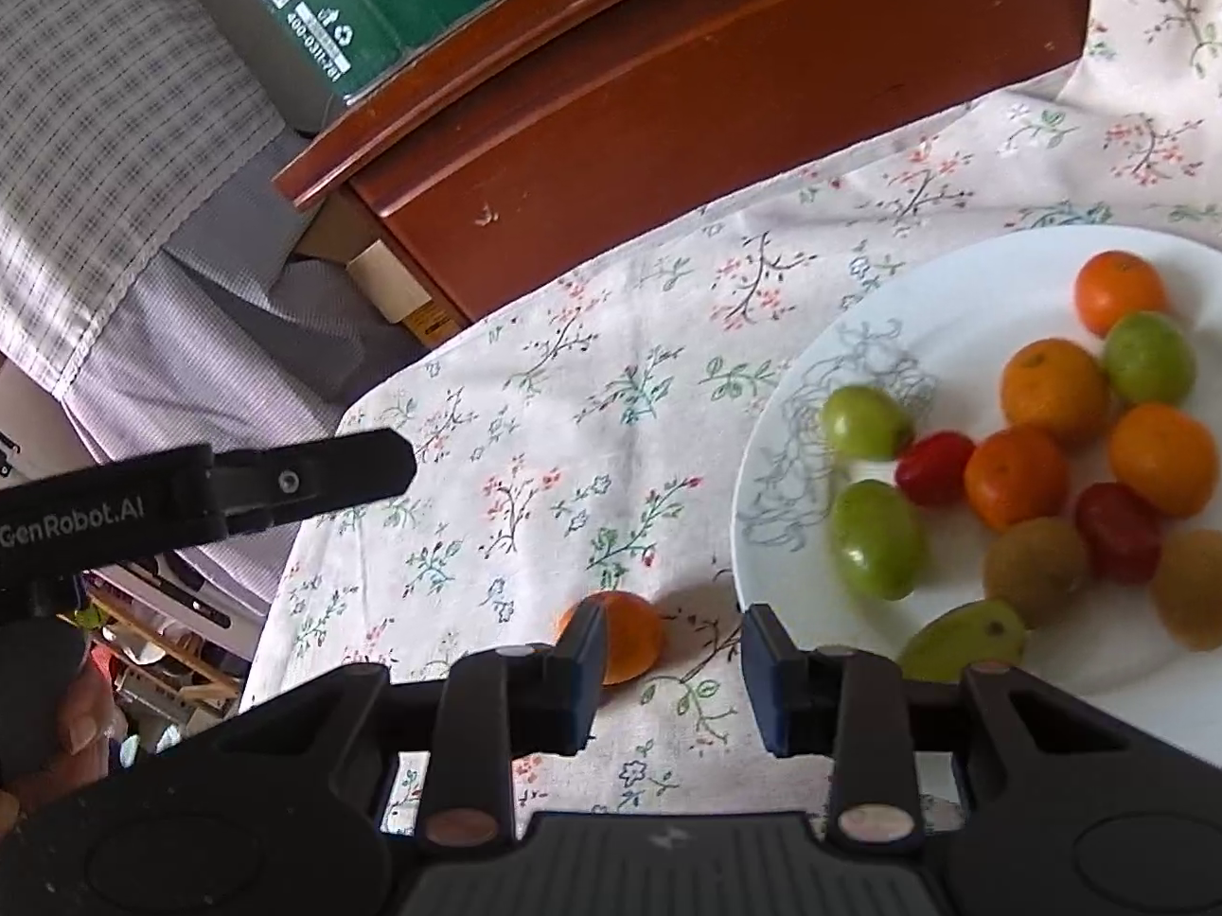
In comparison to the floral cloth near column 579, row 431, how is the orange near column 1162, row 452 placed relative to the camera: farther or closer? Closer
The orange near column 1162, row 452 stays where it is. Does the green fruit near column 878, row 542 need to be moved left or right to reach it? Right
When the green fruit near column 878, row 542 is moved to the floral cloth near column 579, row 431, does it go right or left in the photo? Left
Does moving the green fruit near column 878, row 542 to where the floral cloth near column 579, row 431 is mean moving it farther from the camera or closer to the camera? Farther
